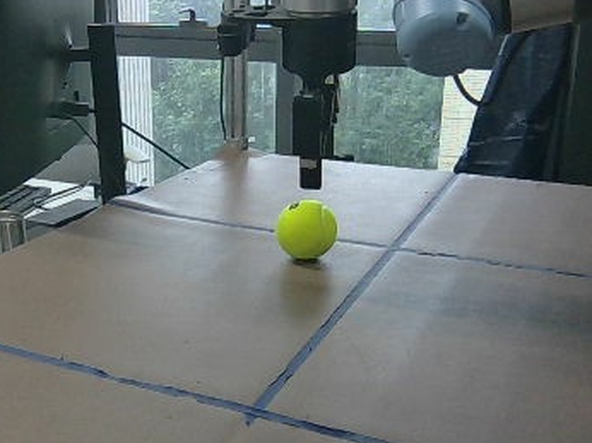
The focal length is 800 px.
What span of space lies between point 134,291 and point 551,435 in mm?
419

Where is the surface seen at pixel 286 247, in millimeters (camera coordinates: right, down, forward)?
(-11, 29, 885)

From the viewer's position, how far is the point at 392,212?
1.089 metres

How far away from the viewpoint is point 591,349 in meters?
0.707

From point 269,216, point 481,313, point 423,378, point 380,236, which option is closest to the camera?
point 423,378

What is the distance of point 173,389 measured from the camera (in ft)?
2.017

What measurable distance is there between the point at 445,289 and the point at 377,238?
172mm

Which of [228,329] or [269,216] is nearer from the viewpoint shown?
[228,329]

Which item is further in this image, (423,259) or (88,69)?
(88,69)

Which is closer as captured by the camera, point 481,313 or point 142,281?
point 481,313

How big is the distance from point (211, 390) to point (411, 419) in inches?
6.02

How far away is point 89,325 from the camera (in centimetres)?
72.2

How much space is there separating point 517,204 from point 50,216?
724 mm

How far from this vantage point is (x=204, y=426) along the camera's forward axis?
1.853 feet

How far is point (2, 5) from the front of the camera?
0.949 meters

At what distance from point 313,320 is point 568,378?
0.728ft

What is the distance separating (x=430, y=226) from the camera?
3.393 feet

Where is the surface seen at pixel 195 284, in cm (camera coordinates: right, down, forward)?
(-10.5, 6.6, 82.6)

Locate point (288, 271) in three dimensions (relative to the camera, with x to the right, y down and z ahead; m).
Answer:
(-0.009, 0.054, 0.871)

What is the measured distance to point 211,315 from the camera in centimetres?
75.1

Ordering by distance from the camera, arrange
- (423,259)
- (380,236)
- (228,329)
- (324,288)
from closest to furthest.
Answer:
(228,329), (324,288), (423,259), (380,236)

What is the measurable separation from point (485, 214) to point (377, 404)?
0.538m

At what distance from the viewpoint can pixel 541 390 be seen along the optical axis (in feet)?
2.082
